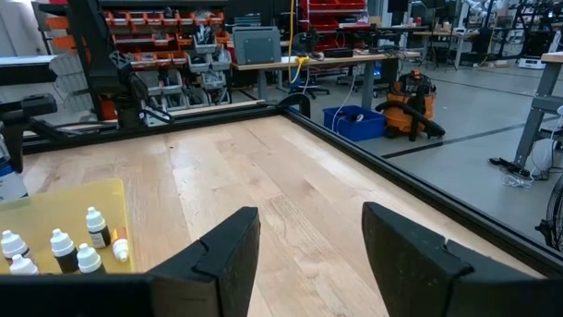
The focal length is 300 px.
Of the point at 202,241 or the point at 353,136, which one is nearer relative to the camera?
the point at 202,241

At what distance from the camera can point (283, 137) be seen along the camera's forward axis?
2.125 feet

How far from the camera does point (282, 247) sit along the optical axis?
12.79 inches

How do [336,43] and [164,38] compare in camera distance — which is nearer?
[164,38]

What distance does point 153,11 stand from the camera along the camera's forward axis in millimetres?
2006

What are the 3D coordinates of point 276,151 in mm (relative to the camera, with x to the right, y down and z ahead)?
(-10, -14, 578)

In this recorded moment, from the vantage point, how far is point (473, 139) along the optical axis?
269.0 cm

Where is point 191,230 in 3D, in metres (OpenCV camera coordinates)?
(-0.107, 0.086, 0.355)

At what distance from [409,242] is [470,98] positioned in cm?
460.7

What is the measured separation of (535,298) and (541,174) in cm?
266.2

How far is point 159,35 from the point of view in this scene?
208.8 centimetres

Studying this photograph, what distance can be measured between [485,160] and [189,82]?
2.38 m

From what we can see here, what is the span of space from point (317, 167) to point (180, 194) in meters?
0.22

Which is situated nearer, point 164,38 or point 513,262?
point 513,262

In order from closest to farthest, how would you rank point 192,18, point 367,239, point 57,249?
point 367,239 < point 57,249 < point 192,18

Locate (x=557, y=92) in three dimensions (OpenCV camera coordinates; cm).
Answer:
(175.8, -41.8, 189.0)

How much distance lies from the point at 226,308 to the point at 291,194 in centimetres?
36.4

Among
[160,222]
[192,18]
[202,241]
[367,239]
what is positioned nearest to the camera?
[202,241]

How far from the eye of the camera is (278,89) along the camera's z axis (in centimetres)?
404.2

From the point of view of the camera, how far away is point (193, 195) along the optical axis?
0.43m

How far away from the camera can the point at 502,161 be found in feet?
7.23

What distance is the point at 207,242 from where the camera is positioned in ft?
0.24

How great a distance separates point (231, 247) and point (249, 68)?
2260 mm
